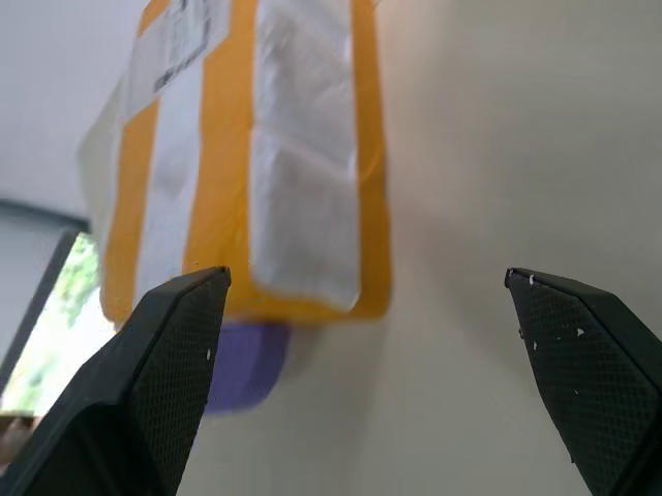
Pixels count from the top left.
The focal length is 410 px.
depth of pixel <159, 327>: 6.5 centimeters
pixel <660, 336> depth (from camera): 14.3 centimeters
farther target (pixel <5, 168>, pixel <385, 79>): Pixel <5, 168>
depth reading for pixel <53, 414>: 5.4 centimeters
